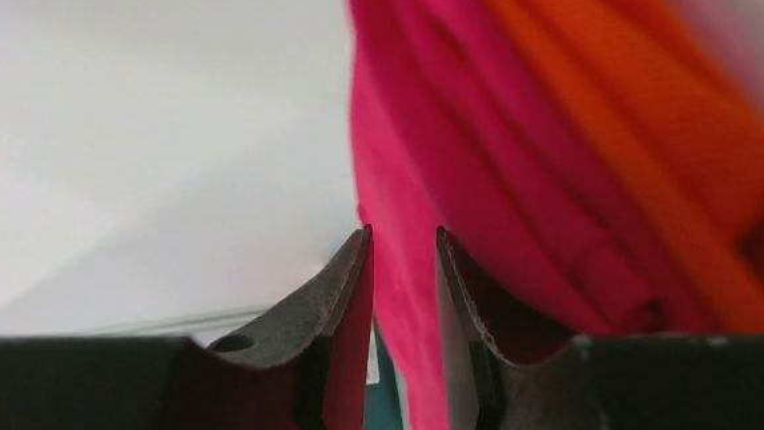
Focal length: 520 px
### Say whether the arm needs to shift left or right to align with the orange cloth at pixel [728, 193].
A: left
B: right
B: right

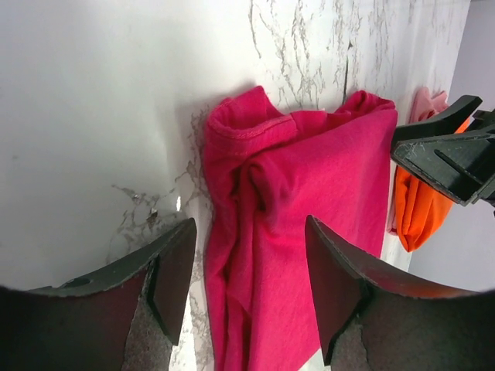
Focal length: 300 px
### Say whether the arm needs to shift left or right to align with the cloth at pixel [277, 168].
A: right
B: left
A: right

